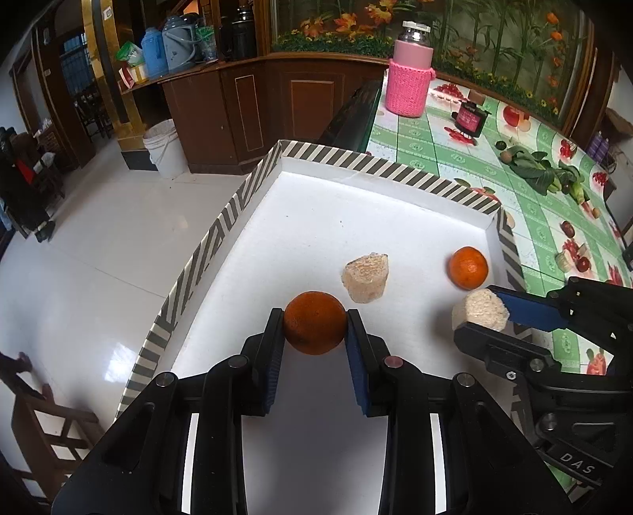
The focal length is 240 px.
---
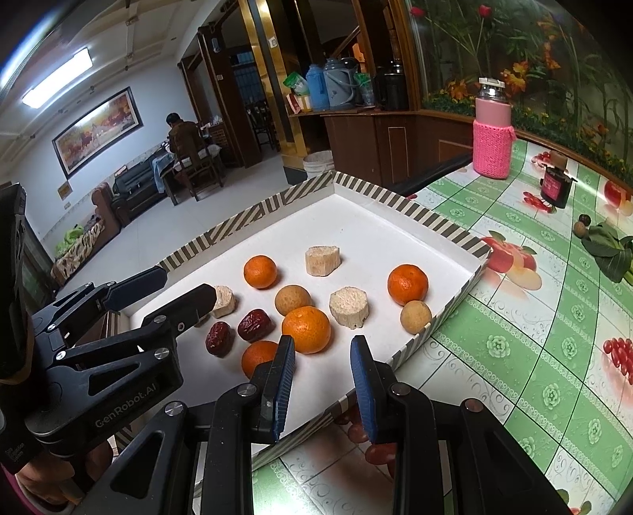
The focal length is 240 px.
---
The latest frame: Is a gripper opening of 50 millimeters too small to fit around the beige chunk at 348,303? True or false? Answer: false
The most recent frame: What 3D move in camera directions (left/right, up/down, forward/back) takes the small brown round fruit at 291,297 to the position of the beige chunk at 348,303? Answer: right: 42 millimeters, down: 4 millimeters and back: 5 millimeters
